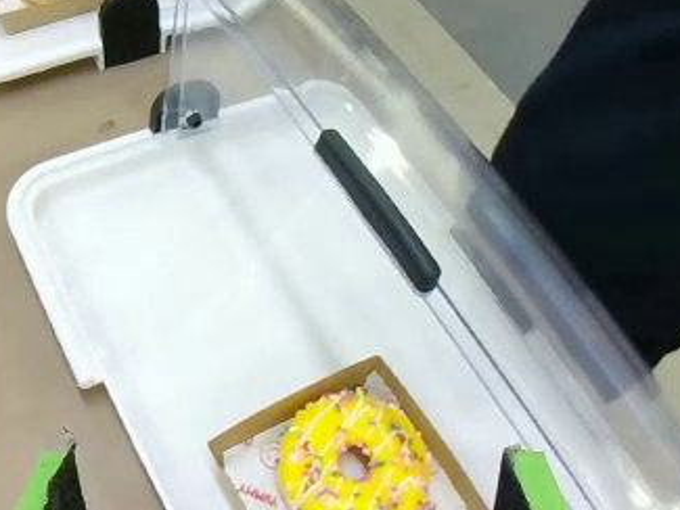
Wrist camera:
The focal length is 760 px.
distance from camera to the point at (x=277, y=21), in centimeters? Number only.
43.4
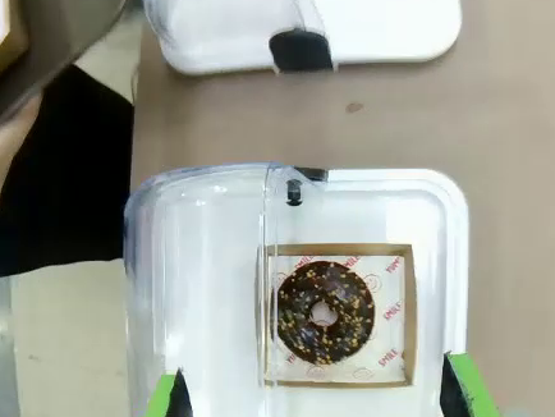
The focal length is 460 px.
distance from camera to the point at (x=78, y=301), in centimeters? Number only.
149.7
